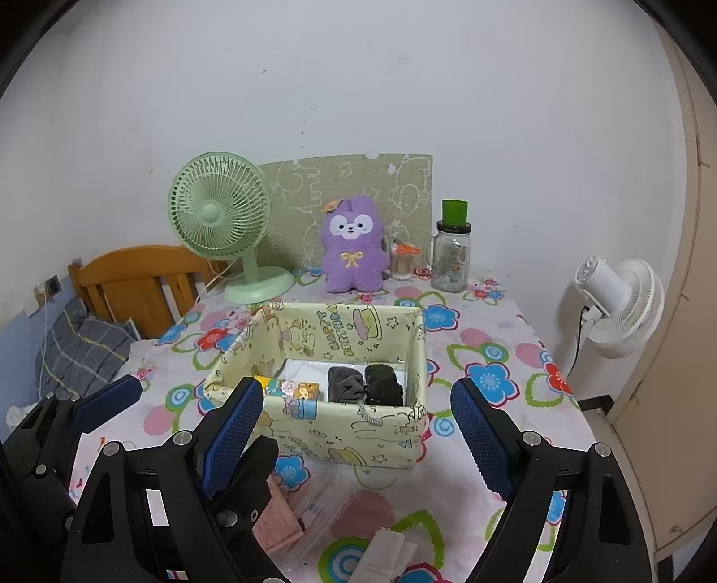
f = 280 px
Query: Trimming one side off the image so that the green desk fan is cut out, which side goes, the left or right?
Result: left
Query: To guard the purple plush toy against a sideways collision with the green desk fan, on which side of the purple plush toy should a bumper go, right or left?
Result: left
